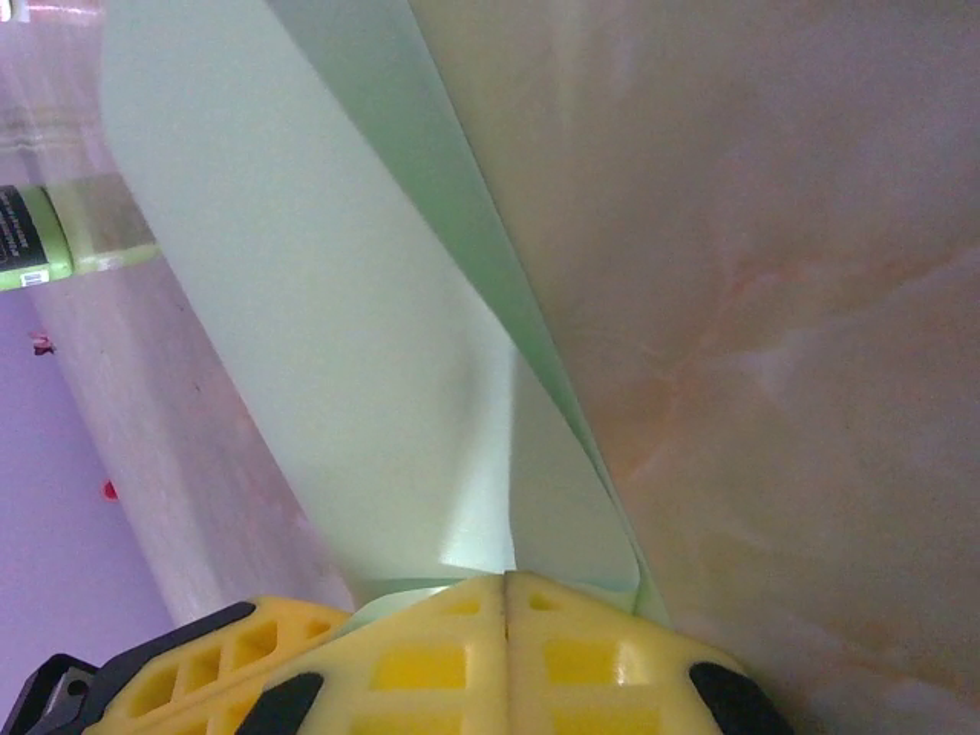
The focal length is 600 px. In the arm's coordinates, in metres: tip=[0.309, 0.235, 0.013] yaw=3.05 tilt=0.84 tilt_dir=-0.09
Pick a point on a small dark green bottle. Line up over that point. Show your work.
Small dark green bottle: pixel (31, 230)
Spot straight below the gripper: (517, 593)
Error right in the image ≈ -0.320 m
Error up in the image ≈ 0.018 m
Image right, in the arm's axes = (cos(yaw), sin(yaw)) = (cos(3.05), sin(3.05)) = (-0.996, 0.091)
Image up, in the arm's axes = (-sin(yaw), cos(yaw)) = (-0.091, -0.996)
Move = error right * image right + error up * image up = -0.320 * (-0.996, 0.091) + 0.018 * (-0.091, -0.996) = (0.317, -0.047) m
New position = tip + move = (0.309, 0.235) + (0.317, -0.047) = (0.626, 0.188) m
Distance to move = sqrt(0.317^2 + (-0.047)^2) = 0.320 m
Lined up before moving (within 0.02 m)? 0.320 >= 0.02, so no
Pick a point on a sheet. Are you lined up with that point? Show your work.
Sheet: pixel (293, 307)
Spot straight below the gripper: (517, 593)
Error right in the image ≈ -0.056 m
Error up in the image ≈ 0.036 m
Image right, in the arm's axes = (cos(yaw), sin(yaw)) = (cos(3.05), sin(3.05)) = (-0.996, 0.091)
Image up, in the arm's axes = (-sin(yaw), cos(yaw)) = (-0.091, -0.996)
Move = error right * image right + error up * image up = -0.056 * (-0.996, 0.091) + 0.036 * (-0.091, -0.996) = (0.052, -0.041) m
New position = tip + move = (0.309, 0.235) + (0.052, -0.041) = (0.361, 0.194) m
Distance to move = sqrt(0.052^2 + (-0.041)^2) = 0.066 m
Lined up (within 0.02 m)? 0.066 >= 0.02, so no
